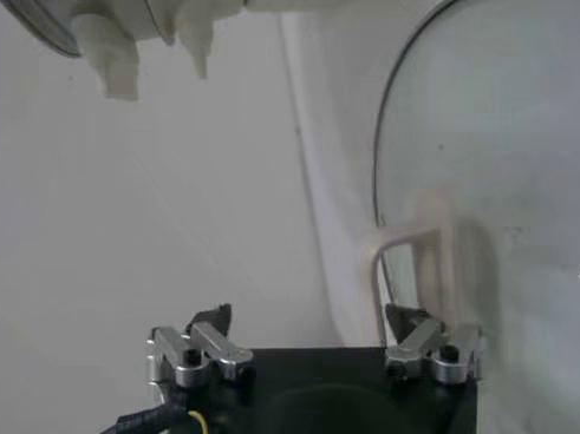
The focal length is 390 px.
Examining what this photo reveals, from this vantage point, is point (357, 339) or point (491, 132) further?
point (357, 339)

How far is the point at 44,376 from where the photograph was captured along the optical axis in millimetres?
596

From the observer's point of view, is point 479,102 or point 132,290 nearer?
point 479,102

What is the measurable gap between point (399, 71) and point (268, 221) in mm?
395

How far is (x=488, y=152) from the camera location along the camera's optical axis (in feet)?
0.63

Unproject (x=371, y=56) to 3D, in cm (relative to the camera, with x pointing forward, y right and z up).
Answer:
(29.9, 6.2, 12.3)

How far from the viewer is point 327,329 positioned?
0.67 metres

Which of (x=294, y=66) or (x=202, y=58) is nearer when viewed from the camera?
(x=202, y=58)

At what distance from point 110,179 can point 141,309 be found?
0.21 metres

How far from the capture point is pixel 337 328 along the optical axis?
0.64 m

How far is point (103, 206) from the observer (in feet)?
1.90

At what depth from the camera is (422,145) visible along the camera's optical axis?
9.94 inches

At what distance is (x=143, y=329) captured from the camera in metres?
0.61

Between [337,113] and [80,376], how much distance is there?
0.56 meters

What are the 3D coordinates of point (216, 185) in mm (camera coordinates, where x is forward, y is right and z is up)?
(604, -113, 48)

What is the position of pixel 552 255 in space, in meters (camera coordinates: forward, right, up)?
(0.168, 0.113, -0.017)

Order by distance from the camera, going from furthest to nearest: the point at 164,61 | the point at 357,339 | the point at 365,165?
the point at 164,61 > the point at 357,339 > the point at 365,165

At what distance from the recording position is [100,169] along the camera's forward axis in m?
0.57

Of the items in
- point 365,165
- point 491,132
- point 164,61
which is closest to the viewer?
point 491,132

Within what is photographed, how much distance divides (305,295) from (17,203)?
0.46m

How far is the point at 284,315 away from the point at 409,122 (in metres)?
0.46

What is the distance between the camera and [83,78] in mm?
549

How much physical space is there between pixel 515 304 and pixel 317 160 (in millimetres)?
366
